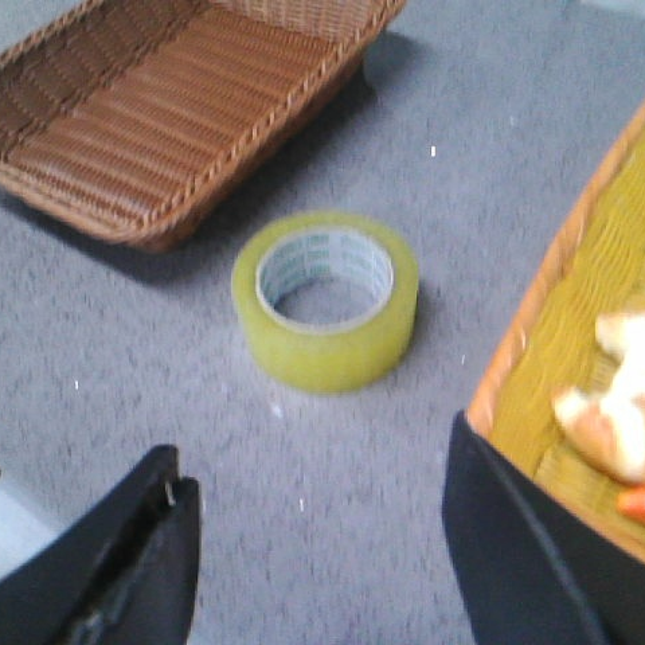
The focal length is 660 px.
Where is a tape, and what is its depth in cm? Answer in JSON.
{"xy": [305, 247], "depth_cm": 42.3}
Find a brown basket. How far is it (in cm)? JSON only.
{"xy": [121, 120], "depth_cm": 55.0}
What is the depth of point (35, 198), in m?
0.426
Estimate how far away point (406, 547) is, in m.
0.341
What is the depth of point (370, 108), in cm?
55.6
